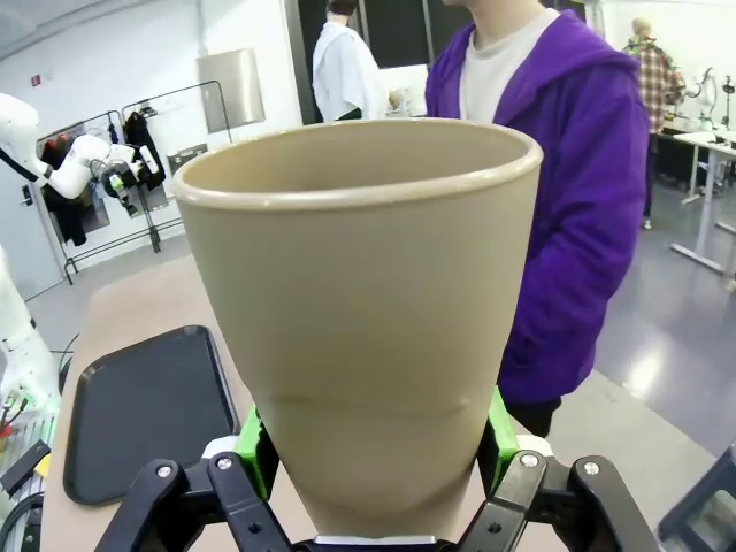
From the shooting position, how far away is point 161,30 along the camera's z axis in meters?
3.17

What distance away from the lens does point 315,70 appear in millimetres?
2366

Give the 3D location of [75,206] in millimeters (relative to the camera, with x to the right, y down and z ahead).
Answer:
(-2704, -738, 3109)

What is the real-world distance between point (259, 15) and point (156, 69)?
1216mm

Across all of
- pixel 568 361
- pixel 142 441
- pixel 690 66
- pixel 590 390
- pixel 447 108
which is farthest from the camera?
pixel 690 66

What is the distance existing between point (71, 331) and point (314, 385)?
3210mm

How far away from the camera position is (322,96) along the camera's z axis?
2.42m

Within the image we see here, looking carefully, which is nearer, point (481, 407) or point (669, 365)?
point (481, 407)

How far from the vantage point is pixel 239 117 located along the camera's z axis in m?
3.85

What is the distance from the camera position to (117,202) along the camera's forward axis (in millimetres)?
3396

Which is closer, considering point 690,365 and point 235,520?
point 235,520

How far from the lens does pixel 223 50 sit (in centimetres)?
356.4

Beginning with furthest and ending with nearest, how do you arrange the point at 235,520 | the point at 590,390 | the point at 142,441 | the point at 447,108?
the point at 590,390
the point at 447,108
the point at 142,441
the point at 235,520

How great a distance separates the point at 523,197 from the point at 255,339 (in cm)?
5.5

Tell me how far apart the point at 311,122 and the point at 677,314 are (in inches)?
155.19

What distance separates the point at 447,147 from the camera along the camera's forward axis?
11.2 centimetres

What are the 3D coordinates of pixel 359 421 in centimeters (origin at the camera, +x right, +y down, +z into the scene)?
(-0.2, 2.8, 8.4)

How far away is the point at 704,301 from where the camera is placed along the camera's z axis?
1.98 m

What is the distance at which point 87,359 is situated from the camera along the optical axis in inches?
26.23

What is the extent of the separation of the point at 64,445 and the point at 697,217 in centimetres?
441.0

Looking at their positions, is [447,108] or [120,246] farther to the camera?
[120,246]

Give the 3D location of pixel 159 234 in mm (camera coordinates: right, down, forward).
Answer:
(-2094, -525, 3764)

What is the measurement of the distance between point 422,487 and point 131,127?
4089mm
